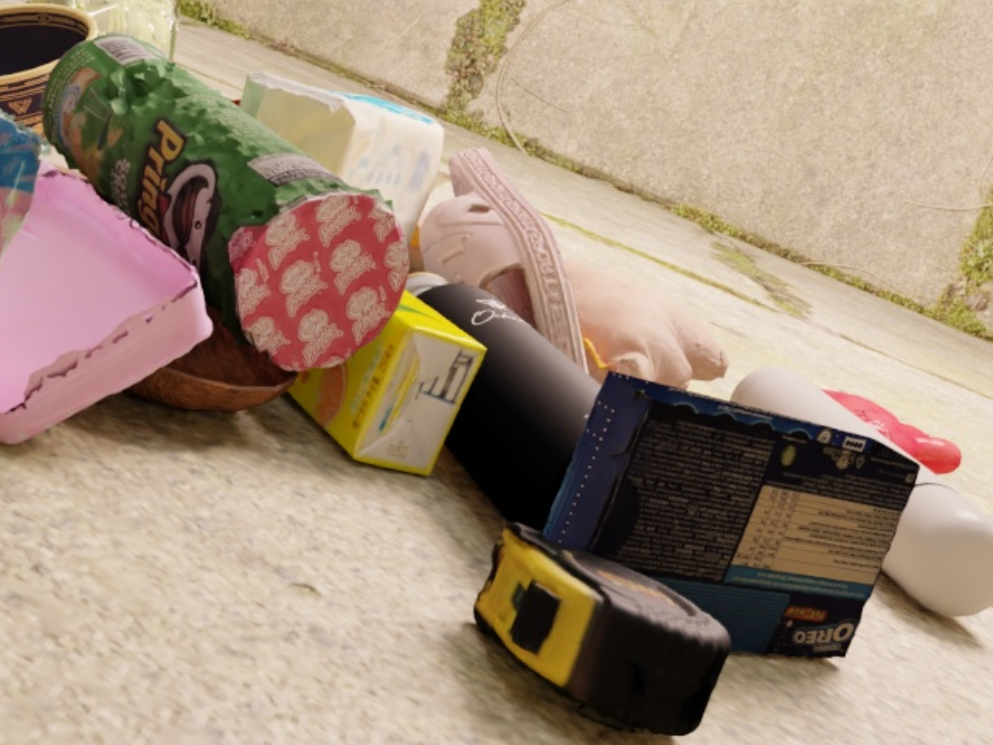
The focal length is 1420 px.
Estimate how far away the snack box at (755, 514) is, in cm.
49.1
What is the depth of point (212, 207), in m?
0.559
